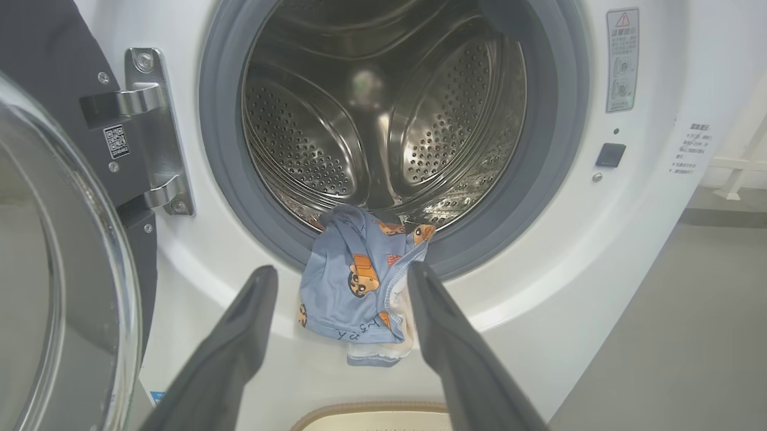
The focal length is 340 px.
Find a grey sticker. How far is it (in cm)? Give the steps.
Position in the image: (622, 58)
Edges: (622, 111), (623, 9)
Apparent size = √((623 − 622)² + (111 − 9)²) = 102 px
Actual size ≈ 7.9 cm
Distance from the camera = focal length × actual size ÷ apparent size = 340 × 7.9 ÷ 102 = 26.3 cm
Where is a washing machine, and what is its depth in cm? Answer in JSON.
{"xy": [598, 281], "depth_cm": 35.0}
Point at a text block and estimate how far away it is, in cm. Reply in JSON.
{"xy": [695, 149], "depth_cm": 27.8}
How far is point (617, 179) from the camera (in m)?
0.306
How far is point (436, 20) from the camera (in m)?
0.509
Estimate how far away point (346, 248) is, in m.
0.360
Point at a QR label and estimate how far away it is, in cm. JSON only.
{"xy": [117, 141], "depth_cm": 22.4}
